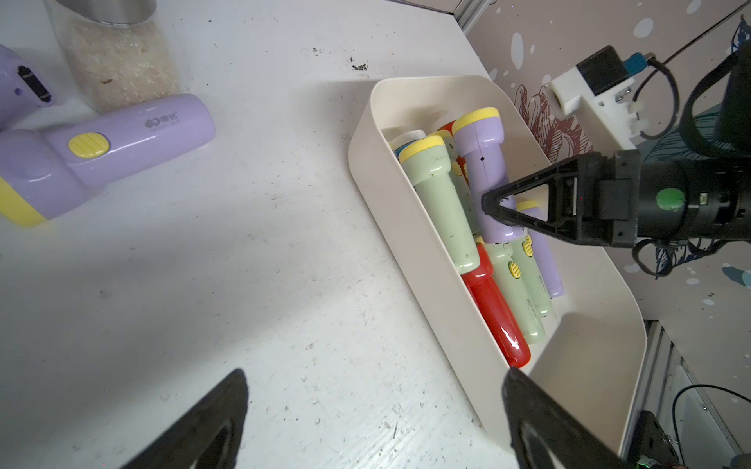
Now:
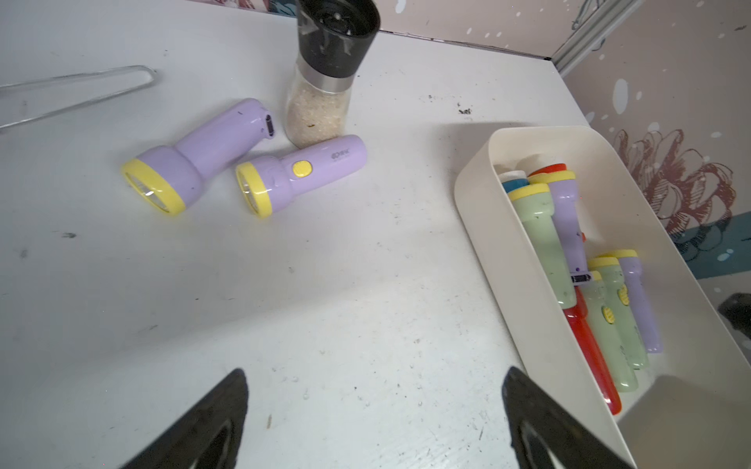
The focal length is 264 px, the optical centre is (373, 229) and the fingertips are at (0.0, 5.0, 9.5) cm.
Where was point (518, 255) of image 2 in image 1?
[414, 221]
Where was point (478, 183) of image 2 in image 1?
[366, 145]
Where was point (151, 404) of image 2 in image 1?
out of view
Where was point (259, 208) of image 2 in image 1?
[7, 213]
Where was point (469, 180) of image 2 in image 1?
[359, 143]
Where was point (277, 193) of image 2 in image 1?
[48, 186]
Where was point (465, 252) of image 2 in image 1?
[366, 228]
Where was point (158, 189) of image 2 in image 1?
out of view
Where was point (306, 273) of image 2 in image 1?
[132, 294]
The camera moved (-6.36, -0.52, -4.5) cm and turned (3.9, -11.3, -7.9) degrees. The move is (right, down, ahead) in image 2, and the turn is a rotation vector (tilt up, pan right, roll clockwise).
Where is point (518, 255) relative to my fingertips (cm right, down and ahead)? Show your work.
In image 1: (414, 221)
Lens distortion: small
Without the rotation = (414, 221) rotated by (-3.9, 11.3, 7.9) degrees = (469, 249)
Disparity in x = 469 − 518 = -49 px
Pixels from centre = 469 − 373 = 96 px
Depth = (focal length × move right − pixels from centre × move ahead) ÷ disparity = (264 × (-6.36) − 96 × (-4.5)) ÷ (-49) = (-1679.04 − (-432)) ÷ (-49) = -1247.04 ÷ (-49) = 25.4 cm
Right of the camera ≈ 13.9 cm
Down from the camera ≈ 2.3 cm
From the fingertips = (right, down, depth) − fingertips = (13.9, 2.3, 25.4) − (0.0, 5.0, 9.5) = (13.9, -2.7, 15.9) cm
Would closing now pinch that exact spot? no
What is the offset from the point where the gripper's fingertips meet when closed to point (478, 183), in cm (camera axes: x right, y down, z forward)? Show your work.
In image 1: (366, 145)
Lens distortion: small
Without the rotation = (366, 145) rotated by (-3.9, 11.3, 7.9) degrees = (428, 166)
Disparity in x = 428 − 478 = -50 px
Pixels from centre = 428 − 373 = 55 px
Depth = (focal length × move right − pixels from centre × move ahead) ÷ disparity = (264 × (-6.36) − 55 × (-4.5)) ÷ (-50) = (-1679.04 − (-247.5)) ÷ (-50) = -1431.54 ÷ (-50) = 28.6 cm
Right of the camera ≈ 11.4 cm
Down from the camera ≈ -4.6 cm
From the fingertips = (right, down, depth) − fingertips = (11.4, -4.6, 28.6) − (0.0, 5.0, 9.5) = (11.4, -9.6, 19.1) cm
Would closing now pinch that exact spot? no
